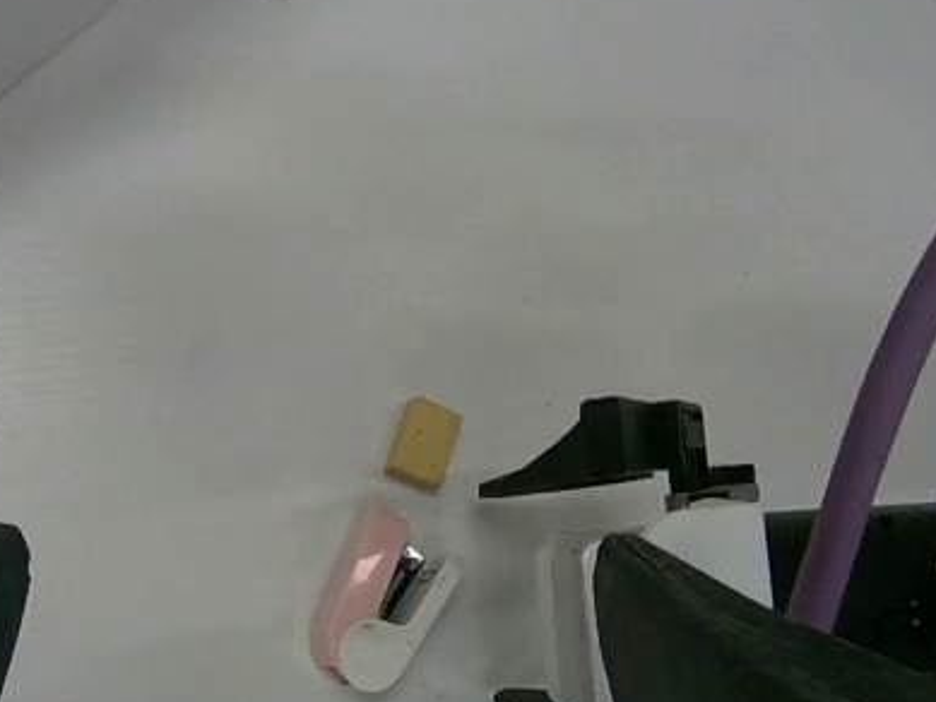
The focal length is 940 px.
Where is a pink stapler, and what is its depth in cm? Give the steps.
Location: (388, 592)
Edge pixels: (329, 578), (428, 627)
Size in pixels = sqrt((428 - 329)^2 + (627 - 578)^2) = 110 px
Physical size: about 4.1 cm
Depth = focal length * physical size / size in pixels = 940 * 4.1 / 110 = 35.0 cm
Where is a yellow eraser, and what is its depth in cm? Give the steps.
Location: (431, 426)
Edge pixels: (410, 484), (437, 404)
Size in pixels = sqrt((437 - 410)^2 + (484 - 404)^2) = 84 px
Physical size: about 3.5 cm
Depth = focal length * physical size / size in pixels = 940 * 3.5 / 84 = 39.2 cm
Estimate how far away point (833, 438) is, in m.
0.46
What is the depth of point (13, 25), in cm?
31.8
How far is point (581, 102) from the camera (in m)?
0.45
